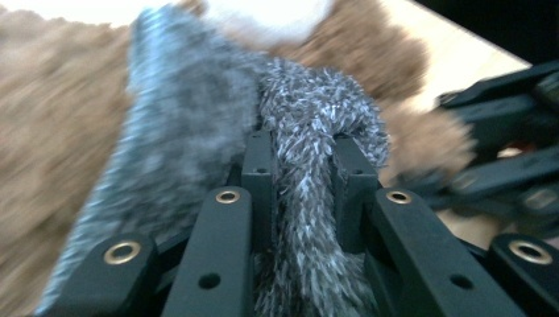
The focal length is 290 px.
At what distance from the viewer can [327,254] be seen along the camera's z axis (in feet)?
0.253

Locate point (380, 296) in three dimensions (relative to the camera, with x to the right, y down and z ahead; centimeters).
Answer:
(2.3, 3.1, 6.5)

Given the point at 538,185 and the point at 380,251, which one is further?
the point at 538,185

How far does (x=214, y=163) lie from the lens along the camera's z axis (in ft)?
0.316

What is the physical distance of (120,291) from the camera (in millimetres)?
51

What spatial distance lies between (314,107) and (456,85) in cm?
24.2

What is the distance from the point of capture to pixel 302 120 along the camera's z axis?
9.9cm

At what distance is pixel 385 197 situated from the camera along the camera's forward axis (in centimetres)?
7.2

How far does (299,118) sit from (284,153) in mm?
16

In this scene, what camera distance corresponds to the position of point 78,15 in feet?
0.898

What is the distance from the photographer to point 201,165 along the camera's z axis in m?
0.094

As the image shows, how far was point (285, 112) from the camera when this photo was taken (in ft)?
0.337

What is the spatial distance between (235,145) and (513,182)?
99 mm

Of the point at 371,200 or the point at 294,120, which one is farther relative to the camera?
the point at 294,120

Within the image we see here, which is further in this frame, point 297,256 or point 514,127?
point 514,127

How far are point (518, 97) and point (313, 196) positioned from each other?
110 mm

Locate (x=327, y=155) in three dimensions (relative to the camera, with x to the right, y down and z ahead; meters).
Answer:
(0.015, -0.001, 0.092)

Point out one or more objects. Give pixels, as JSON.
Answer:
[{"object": "grey knit", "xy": [191, 99]}]
